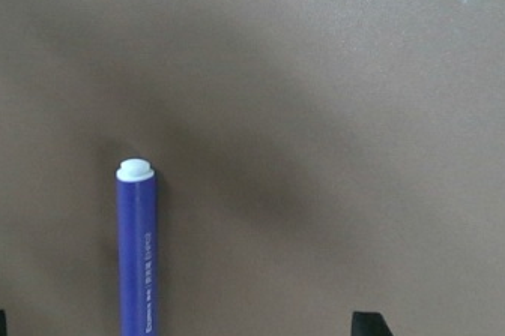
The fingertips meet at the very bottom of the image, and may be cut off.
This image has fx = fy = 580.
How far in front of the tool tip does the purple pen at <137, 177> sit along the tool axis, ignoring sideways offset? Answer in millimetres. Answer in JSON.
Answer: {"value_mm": 71}
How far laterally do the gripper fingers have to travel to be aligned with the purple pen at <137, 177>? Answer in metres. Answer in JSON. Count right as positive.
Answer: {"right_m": -0.021}
